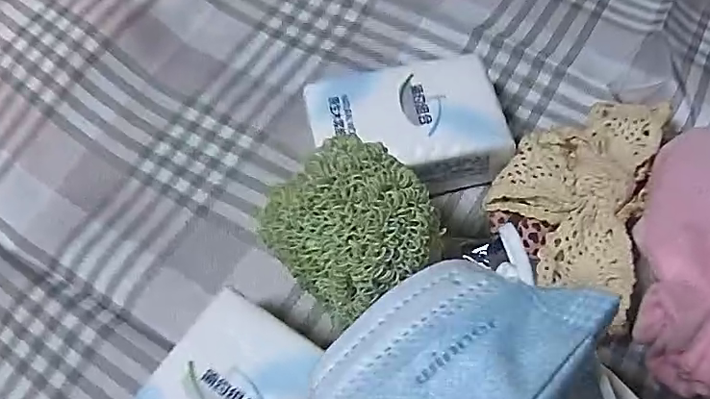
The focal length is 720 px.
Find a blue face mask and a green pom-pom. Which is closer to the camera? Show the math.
Blue face mask: pixel (432, 398), depth ≈ 12.7 cm
Green pom-pom: pixel (352, 225), depth ≈ 21.0 cm
Comparison: 12.7 < 21.0
Closer: blue face mask
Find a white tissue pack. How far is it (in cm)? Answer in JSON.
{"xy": [438, 116], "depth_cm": 26.4}
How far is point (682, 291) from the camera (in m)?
0.211
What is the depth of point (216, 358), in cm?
21.8
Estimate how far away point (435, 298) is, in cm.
14.2
